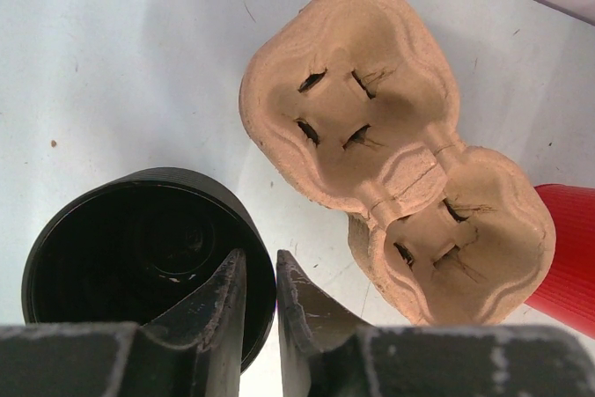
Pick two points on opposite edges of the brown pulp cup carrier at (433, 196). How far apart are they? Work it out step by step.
Actual size ≈ 21.5 cm
Endpoints: (289, 22), (523, 303)
Apparent size = √((523 - 289)² + (303 - 22)²) = 366 px
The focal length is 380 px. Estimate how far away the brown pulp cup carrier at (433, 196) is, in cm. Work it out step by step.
Distance = focal length · actual size / apparent size = 380 · 21.5 / 366 = 22.3 cm
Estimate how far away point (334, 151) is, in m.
0.24
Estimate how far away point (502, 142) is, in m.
0.30
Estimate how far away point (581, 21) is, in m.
0.29
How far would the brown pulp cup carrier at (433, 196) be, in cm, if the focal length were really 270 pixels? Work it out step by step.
Distance = focal length · actual size / apparent size = 270 · 21.5 / 366 = 15.9 cm
